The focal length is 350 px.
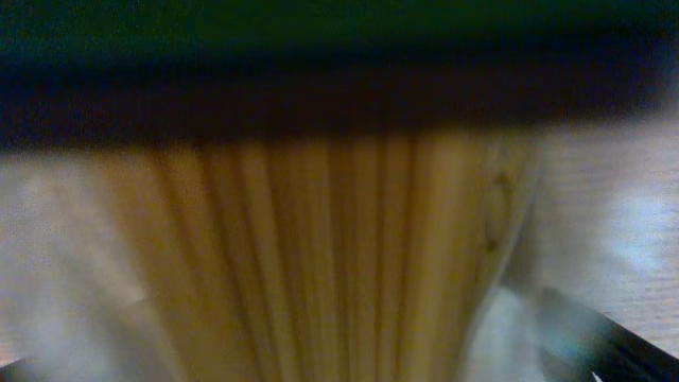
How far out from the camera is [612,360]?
0.060 meters

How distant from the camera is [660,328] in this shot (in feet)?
0.352

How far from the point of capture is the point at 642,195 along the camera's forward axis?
0.295 feet

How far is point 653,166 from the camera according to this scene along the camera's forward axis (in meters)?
0.087

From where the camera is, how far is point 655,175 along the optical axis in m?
0.088
